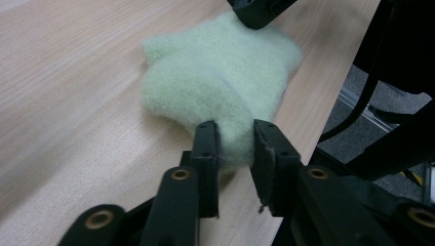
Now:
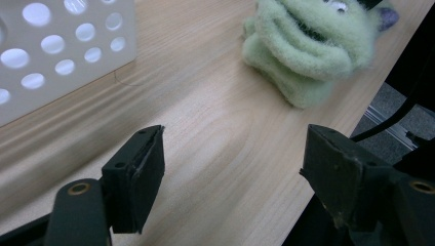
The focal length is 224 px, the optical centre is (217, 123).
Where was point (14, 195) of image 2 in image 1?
out of view
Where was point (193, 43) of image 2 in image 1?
[69, 84]
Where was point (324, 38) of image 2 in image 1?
moved
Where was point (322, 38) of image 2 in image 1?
moved
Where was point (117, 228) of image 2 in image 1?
on the gripper
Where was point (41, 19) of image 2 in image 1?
out of view
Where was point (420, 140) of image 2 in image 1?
[386, 115]
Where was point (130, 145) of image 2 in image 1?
on the gripper
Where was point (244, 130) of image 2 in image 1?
hidden
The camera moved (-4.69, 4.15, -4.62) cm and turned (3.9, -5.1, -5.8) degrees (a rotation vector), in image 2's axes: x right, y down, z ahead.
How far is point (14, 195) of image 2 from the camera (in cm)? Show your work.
Match in image 1: out of view, so can't triangulate
Depth by eye: about 9.9 cm
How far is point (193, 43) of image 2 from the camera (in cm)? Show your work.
Match in image 1: (69, 84)
Lens distortion: small
With the camera's turn undone = (69, 84) rotated by (-3.9, 5.1, 5.8) degrees = (101, 88)
Shift in x = 101 - 193 = -92 px
Pixels from centre = 101 - 217 = -116 px
Depth = (focal length * move right - pixels from centre * move ahead) / shift = (224 * (-4.69) - (-116) * (-4.62)) / (-92) = (-1050.56 - 535.92) / (-92) = -1586.48 / (-92) = 17.2 cm
